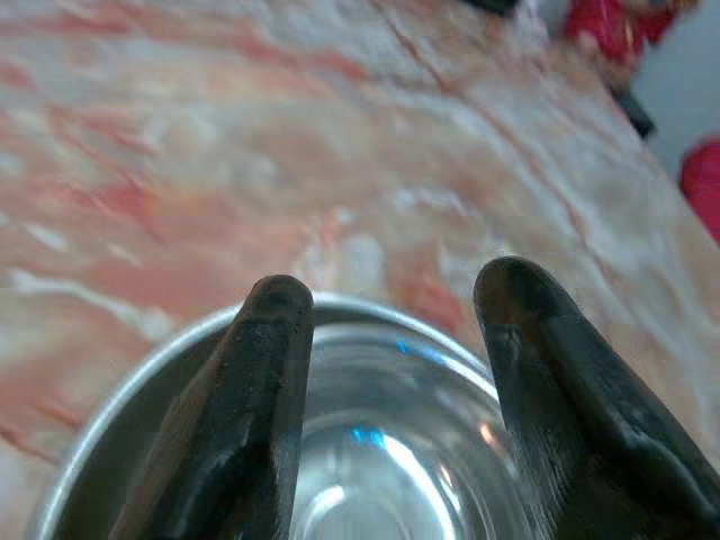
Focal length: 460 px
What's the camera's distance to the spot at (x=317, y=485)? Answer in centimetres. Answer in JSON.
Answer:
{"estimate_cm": 18.1}
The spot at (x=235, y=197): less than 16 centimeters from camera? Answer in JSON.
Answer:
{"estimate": false}
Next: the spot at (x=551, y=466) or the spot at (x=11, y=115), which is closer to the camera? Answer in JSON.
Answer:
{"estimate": "spot at (x=551, y=466)"}
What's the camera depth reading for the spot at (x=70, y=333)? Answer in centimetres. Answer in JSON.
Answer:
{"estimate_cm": 20.0}
